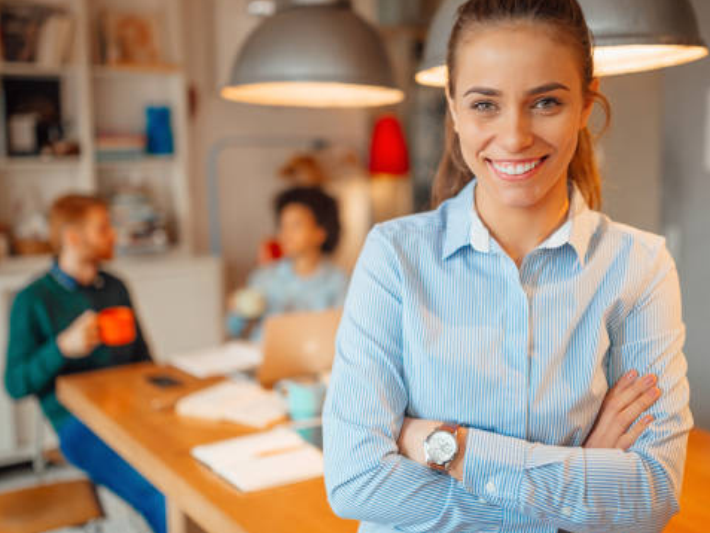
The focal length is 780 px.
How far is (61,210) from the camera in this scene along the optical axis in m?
2.71

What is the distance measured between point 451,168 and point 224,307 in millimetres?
3314

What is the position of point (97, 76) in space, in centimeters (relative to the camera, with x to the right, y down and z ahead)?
(-143, -105, 437)

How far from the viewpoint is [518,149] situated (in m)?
1.03

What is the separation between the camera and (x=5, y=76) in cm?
403

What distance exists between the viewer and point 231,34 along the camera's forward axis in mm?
4471

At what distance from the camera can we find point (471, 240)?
3.70 ft

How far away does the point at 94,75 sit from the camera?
14.0 feet

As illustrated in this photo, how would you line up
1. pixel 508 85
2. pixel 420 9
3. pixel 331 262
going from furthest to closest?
pixel 420 9 > pixel 331 262 > pixel 508 85

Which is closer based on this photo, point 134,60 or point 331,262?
point 331,262

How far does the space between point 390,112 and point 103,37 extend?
189cm

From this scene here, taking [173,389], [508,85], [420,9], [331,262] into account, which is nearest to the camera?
[508,85]

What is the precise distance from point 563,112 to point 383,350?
0.41 meters

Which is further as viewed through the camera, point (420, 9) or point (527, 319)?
point (420, 9)

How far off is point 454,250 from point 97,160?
345cm

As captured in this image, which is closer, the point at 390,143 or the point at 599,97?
the point at 599,97

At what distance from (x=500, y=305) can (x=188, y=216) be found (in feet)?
11.6

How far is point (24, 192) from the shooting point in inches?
168

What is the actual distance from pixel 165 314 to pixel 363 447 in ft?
10.5

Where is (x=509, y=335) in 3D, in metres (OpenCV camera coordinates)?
(0.22, 0.10, 1.09)

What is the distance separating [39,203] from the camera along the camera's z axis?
4296 mm

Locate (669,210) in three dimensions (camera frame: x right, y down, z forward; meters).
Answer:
(1.42, -0.25, 3.52)

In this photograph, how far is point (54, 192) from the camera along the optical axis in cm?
433
